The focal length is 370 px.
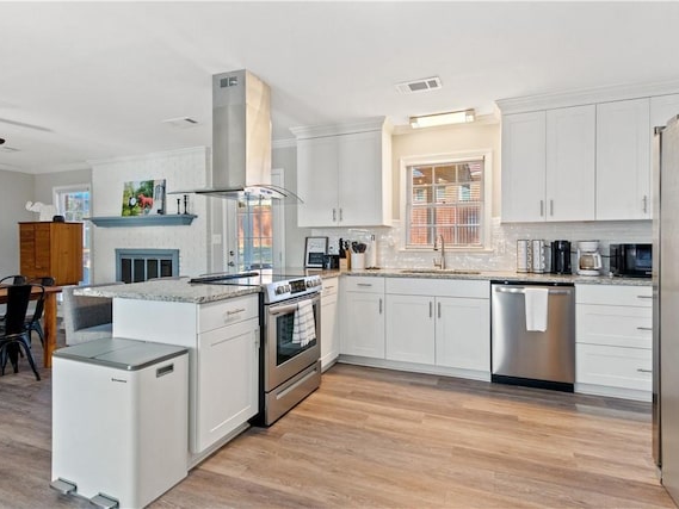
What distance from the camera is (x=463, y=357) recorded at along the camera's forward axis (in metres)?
3.29

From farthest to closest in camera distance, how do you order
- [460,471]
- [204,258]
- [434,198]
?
[204,258], [434,198], [460,471]

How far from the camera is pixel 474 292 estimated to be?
3.23 m

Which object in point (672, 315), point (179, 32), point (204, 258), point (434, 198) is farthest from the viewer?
point (204, 258)

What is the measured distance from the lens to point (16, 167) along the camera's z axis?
643 cm

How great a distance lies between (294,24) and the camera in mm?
2202

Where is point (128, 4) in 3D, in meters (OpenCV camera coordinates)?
(-1.15, -1.37, 2.07)

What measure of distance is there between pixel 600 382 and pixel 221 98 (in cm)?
376

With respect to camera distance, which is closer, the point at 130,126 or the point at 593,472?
the point at 593,472

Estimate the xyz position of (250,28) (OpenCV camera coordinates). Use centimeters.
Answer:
(-54, -137, 226)

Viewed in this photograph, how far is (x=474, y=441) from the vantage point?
227 centimetres

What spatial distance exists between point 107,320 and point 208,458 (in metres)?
2.09

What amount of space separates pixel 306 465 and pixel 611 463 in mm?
1713

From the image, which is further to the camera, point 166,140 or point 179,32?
point 166,140

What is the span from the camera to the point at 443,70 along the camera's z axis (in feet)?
9.06

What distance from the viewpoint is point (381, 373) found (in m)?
3.52

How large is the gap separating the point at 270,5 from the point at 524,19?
1.45 meters

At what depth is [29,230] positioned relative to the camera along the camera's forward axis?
19.3 feet

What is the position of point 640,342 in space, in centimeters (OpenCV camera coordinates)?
(232, 68, 273)

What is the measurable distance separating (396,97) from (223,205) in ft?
9.75

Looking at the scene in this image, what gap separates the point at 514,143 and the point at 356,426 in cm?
280

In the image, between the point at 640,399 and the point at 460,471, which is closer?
the point at 460,471

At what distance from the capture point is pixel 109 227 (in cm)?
593
